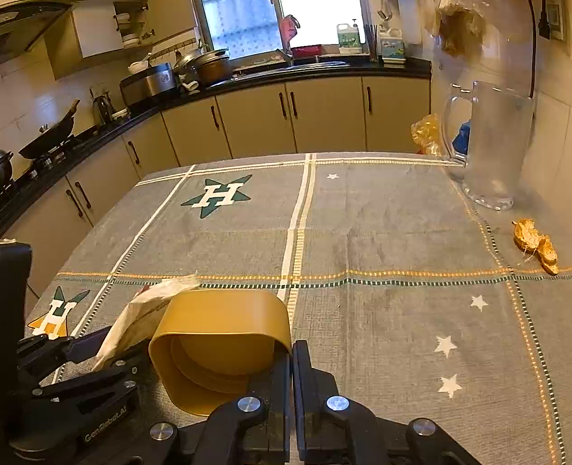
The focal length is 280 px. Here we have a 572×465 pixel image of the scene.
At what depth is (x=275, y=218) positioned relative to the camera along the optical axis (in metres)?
0.312

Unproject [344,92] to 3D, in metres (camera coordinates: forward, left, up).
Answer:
(1.205, -0.277, 0.685)

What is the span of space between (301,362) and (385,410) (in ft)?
0.288

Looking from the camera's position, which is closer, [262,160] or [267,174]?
[267,174]

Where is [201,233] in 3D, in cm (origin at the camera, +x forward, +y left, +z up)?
(31.1, 9.6, 0.0)

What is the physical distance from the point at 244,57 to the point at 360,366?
2.090m

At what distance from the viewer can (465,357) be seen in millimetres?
148

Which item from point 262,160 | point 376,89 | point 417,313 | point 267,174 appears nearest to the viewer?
point 417,313

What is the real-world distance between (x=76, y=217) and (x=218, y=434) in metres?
1.159

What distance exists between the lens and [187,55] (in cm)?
150.1

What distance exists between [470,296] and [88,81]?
7.060ft

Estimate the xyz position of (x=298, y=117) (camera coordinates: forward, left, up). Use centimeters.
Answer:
(132.5, -6.1, 58.5)

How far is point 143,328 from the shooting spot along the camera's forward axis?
176 millimetres

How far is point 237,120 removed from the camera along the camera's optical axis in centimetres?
138.4

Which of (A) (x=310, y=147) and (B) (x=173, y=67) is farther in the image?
(B) (x=173, y=67)

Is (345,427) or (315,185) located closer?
(345,427)

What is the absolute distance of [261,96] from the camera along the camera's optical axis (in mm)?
1289

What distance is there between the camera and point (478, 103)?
24.5cm

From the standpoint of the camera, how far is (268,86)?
4.104 feet

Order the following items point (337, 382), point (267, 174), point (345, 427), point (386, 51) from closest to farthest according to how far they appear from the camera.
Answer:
point (345, 427) → point (337, 382) → point (267, 174) → point (386, 51)

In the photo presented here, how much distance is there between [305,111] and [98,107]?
4.187 ft

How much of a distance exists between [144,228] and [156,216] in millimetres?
27

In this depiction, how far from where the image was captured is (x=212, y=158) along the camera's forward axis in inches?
60.83
